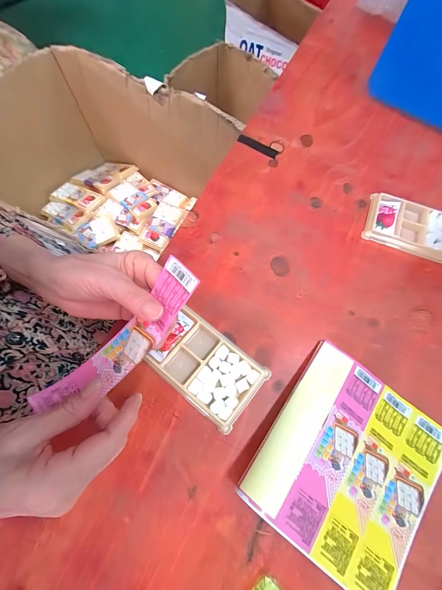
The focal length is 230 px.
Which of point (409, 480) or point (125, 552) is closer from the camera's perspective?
point (125, 552)

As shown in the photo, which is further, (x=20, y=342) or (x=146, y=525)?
(x=20, y=342)

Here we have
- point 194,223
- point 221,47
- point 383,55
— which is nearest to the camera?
point 194,223

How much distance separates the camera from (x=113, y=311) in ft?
0.739

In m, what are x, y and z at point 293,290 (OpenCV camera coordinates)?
(0.092, -0.001, 0.295)

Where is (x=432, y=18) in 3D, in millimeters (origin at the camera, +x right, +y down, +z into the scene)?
(308, -394, 375)

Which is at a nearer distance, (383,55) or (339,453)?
(339,453)

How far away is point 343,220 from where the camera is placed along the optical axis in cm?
33.8

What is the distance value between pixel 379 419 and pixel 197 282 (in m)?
0.236

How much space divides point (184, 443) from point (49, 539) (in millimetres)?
137

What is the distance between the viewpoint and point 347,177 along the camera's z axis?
0.374m

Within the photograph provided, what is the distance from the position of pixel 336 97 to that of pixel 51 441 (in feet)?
2.054

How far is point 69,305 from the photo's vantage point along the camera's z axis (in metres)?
0.207

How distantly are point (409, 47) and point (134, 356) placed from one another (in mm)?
621

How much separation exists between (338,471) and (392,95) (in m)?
0.649

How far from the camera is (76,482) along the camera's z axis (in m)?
0.134

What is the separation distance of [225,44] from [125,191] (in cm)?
103.1

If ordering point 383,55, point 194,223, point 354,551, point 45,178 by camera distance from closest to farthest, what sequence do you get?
point 354,551 → point 194,223 → point 383,55 → point 45,178

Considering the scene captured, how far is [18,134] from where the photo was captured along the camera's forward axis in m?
0.634

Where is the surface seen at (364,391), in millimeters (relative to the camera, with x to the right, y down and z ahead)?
(155, 106, 236)

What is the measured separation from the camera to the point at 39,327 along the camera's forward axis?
26.8 cm

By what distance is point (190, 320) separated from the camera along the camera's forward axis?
0.866 feet

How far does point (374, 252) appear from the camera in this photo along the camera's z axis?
321 mm
